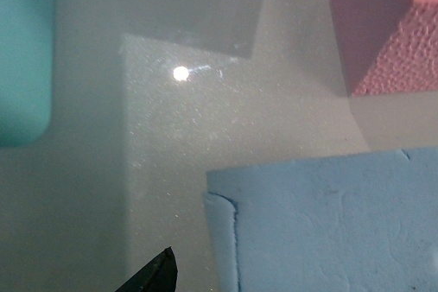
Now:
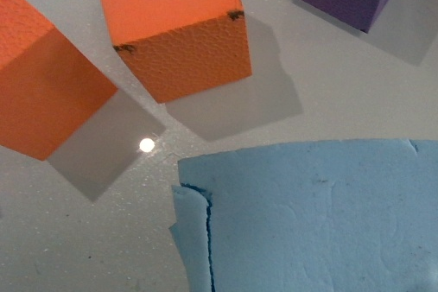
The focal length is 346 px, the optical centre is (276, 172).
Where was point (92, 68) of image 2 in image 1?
out of view
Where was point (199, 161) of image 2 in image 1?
moved
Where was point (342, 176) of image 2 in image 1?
moved
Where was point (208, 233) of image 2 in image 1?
moved
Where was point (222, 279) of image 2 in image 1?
moved
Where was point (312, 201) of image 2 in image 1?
moved
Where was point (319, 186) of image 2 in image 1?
moved
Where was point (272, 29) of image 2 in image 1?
out of view
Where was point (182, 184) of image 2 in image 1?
moved
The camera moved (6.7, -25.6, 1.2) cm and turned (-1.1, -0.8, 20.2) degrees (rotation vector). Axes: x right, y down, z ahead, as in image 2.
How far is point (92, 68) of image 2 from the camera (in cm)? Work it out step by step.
Same point in image 1: out of view, so can't triangulate
Depth ≈ 17.9 cm
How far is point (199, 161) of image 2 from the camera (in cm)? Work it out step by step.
Same point in image 1: it moved, so can't triangulate
Depth ≈ 6.9 cm
